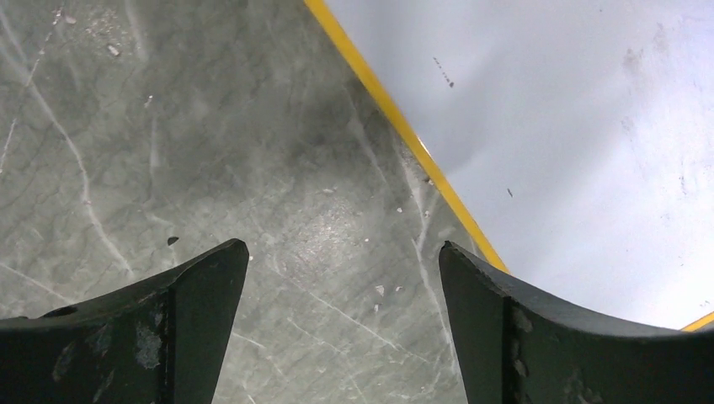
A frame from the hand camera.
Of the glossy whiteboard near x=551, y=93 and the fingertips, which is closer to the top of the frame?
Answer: The glossy whiteboard near x=551, y=93.
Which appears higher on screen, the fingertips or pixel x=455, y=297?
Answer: The fingertips.
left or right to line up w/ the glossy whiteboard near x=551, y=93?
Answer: Right.
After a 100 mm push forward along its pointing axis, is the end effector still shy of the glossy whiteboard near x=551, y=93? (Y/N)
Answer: N.
